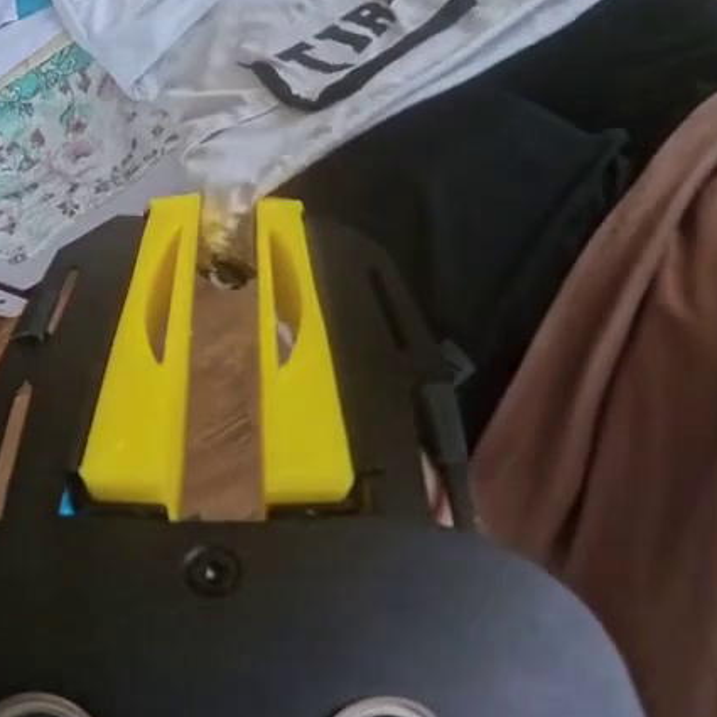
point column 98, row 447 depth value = 0.066 m
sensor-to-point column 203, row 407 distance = 0.801 m
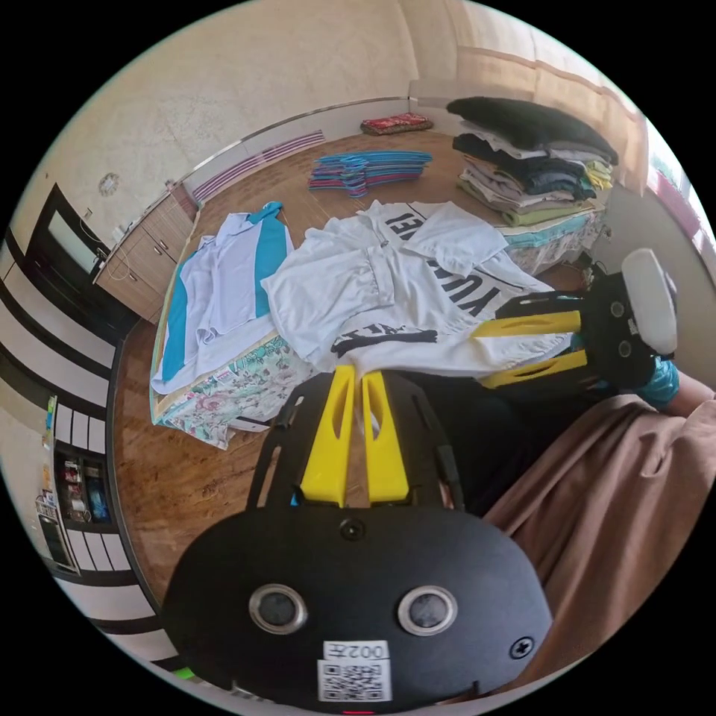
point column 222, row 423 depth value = 0.576 m
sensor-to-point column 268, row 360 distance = 0.442 m
